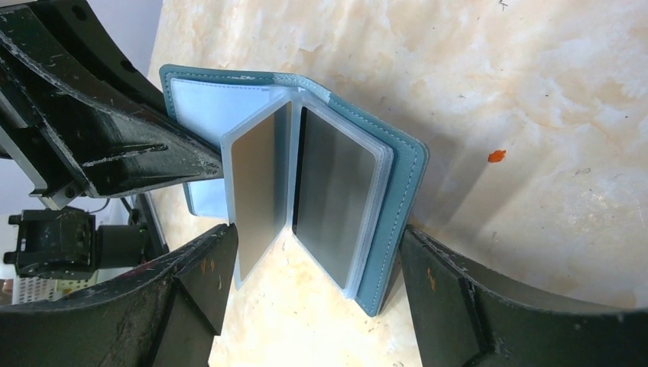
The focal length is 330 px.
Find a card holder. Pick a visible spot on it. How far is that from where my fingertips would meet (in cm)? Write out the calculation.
Where the fingertips would meet: pixel (315, 231), depth ≈ 14.9 cm
Card holder: pixel (322, 167), depth ≈ 15.9 cm
Ahead = object depth - fingertip depth = 15.9 - 14.9 = 1.0 cm
Right of the fingertips ≈ 0.3 cm
Down from the fingertips ≈ -2.9 cm
Total distance = √(ahead² + right² + down²) = √(1.0² + 0.3² + (-2.9)²) = 3.1 cm
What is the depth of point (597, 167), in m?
0.111
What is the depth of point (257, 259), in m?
0.177
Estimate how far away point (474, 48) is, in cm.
14.6
